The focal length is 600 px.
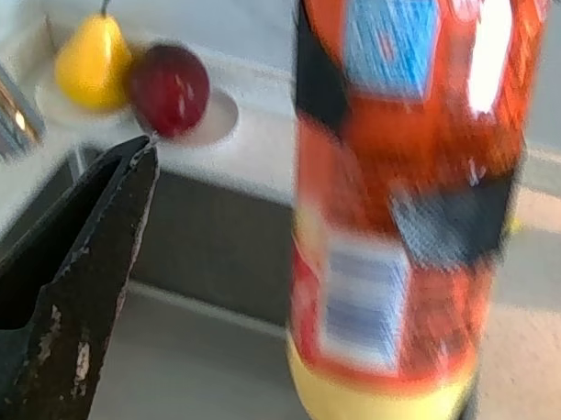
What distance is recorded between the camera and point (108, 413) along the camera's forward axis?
626 millimetres

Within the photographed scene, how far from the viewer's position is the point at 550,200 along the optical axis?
0.597 m

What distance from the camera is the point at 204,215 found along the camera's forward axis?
585 millimetres

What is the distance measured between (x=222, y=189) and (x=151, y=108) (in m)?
0.097

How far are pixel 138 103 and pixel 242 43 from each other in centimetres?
11.1

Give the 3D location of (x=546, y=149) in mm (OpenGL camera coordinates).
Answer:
(255, 58, -555)

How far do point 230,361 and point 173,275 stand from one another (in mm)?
118

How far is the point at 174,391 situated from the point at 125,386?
52 millimetres

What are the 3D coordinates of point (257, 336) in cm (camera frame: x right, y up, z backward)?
(-2.6, -14.5, -70.0)

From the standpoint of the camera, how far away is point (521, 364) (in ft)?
1.543

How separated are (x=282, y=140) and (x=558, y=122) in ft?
0.854

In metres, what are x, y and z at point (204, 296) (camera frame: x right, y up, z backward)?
(-0.085, -0.097, -0.683)

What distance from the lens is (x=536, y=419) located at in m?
0.439

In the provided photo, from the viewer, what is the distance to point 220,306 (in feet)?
2.256

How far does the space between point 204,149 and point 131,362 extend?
0.259 metres

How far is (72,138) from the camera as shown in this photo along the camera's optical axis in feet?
1.910

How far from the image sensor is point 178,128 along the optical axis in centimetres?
54.1

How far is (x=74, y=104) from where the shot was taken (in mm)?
571
